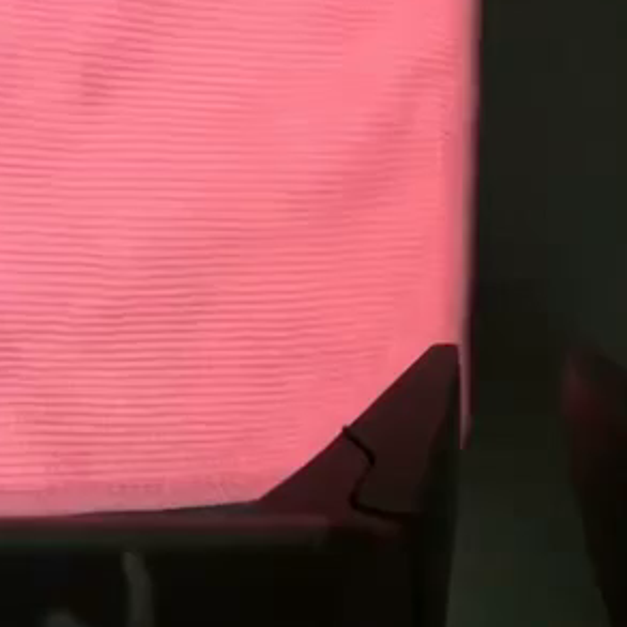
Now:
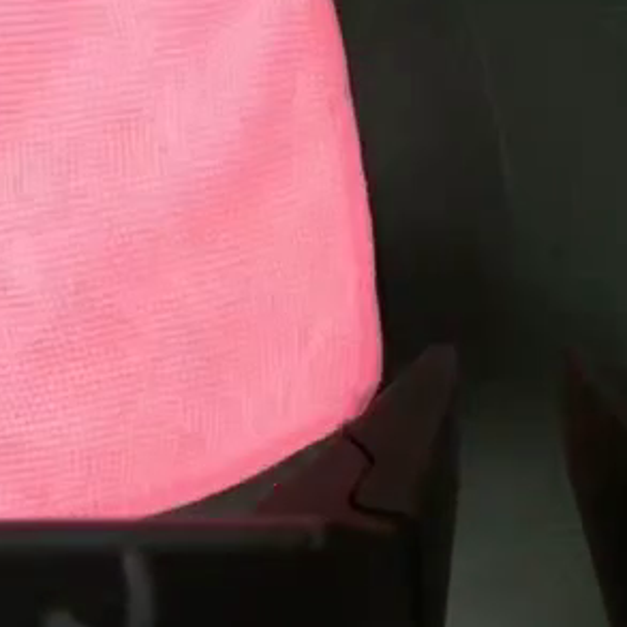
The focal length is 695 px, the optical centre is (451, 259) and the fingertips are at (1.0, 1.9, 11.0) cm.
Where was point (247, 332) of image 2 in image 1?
[317, 343]
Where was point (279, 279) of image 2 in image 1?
[365, 294]
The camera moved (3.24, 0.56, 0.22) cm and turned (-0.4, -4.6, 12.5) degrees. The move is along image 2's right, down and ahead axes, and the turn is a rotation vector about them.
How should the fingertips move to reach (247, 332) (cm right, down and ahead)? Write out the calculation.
In image 1: (317, 343)
Lens distortion: small
Without the rotation = (317, 343) rotated by (0.4, 4.6, -12.5) degrees = (394, 358)
Parallax in x = 394 - 247 = 147 px
Pixels from centre = 394 - 451 = -57 px
Depth = (focal length · move right - pixels from centre · move ahead) / parallax = (695 · 3.24 - (-57) · 0.22) / 147 = (2251.8 - (-12.54)) / 147 = 2264.34 / 147 = 15.4 cm
Right of the camera = (x - centre x) · depth / focal length = (247 - 451) · 15.4 / 695 = -4.5 cm
Down from the camera = (y - centre y) · depth / focal length = (332 - 259) · 15.4 / 695 = 1.6 cm
From the fingertips = (right, down, depth) - fingertips = (-4.5, 1.6, 15.4) - (1.0, 1.9, 11.0) = (-5.5, -0.3, 4.4) cm
Between the fingers? no
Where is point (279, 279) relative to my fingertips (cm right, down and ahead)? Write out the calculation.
In image 1: (365, 294)
Lens distortion: small
Without the rotation = (365, 294) rotated by (0.4, 4.6, -12.5) degrees = (430, 301)
Parallax in x = 430 - 279 = 151 px
Pixels from centre = 430 - 451 = -21 px
Depth = (focal length · move right - pixels from centre · move ahead) / parallax = (695 · 3.24 - (-21) · 0.22) / 151 = (2251.8 - (-4.62)) / 151 = 2256.42 / 151 = 14.9 cm
Right of the camera = (x - centre x) · depth / focal length = (279 - 451) · 14.9 / 695 = -3.7 cm
Down from the camera = (y - centre y) · depth / focal length = (279 - 259) · 14.9 / 695 = 0.4 cm
From the fingertips = (right, down, depth) - fingertips = (-3.7, 0.4, 14.9) - (1.0, 1.9, 11.0) = (-4.7, -1.5, 3.9) cm
Between the fingers? no
